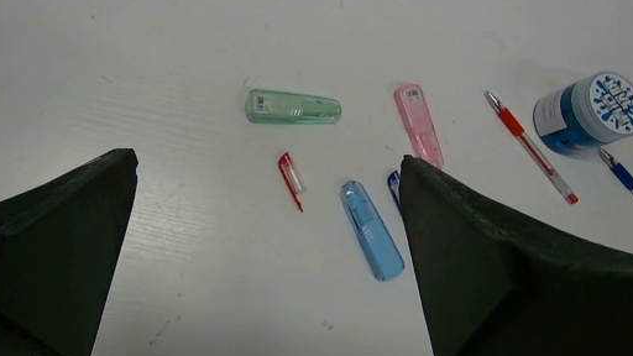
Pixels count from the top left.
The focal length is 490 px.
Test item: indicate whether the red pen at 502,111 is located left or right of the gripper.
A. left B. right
B. right
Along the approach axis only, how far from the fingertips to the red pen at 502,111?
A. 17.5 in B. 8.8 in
B. 8.8 in
